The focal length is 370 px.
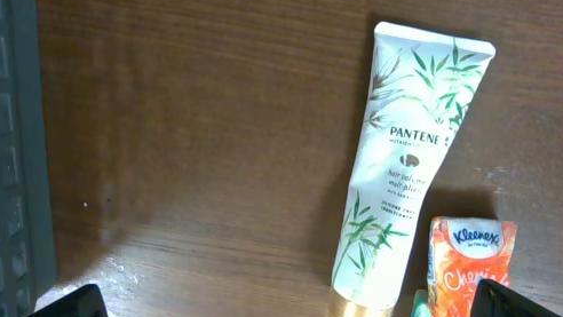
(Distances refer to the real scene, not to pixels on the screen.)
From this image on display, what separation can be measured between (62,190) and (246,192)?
0.531ft

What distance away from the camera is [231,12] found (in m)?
0.267

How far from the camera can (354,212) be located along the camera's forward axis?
26.0cm

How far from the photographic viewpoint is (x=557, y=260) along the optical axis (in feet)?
0.875

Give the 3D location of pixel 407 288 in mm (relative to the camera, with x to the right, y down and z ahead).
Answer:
(101, 104, 290)

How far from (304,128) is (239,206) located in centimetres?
8.2

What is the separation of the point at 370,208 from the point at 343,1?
0.463ft

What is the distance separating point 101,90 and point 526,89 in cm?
31.0

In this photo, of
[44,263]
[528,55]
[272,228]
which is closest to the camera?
[528,55]

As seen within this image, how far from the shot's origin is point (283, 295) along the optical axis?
0.309 m

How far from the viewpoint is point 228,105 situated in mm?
281

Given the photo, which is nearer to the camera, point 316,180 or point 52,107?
point 316,180

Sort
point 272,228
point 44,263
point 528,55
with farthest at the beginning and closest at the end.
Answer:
point 44,263 → point 272,228 → point 528,55

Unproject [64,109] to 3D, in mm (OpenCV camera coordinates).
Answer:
(-174, -39, 303)

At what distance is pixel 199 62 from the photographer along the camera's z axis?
278mm

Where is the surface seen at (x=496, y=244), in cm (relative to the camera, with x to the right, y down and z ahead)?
(14.4, 5.8, 24.2)

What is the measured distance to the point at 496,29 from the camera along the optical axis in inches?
9.52

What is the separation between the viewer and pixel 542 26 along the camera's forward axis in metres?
0.237

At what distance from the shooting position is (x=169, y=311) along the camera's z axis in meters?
0.330

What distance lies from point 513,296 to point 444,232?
17.9cm

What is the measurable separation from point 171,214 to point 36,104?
13.4 cm

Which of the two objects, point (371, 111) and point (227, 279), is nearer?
point (371, 111)

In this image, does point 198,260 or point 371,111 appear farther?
point 198,260
